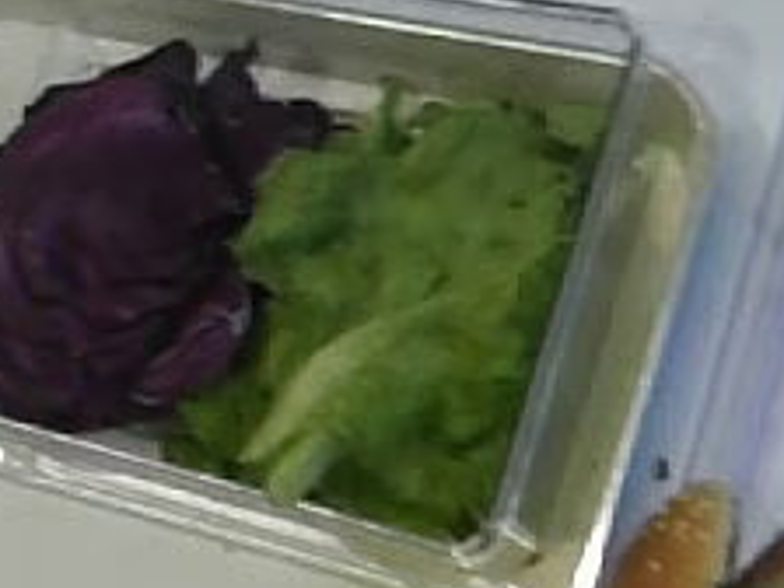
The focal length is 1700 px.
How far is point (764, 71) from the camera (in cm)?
44.4
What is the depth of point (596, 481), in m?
0.42
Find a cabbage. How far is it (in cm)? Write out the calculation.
Position in the image: (99, 302)
Edge pixels: (48, 423), (195, 52)
Apparent size = sqrt((195 - 48)**2 + (423 - 52)**2) = 399 px
Real size ~ 10.7 cm
Distance = focal length * real size / apparent size = 1700 * 10.7 / 399 = 45.6 cm
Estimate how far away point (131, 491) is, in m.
0.47
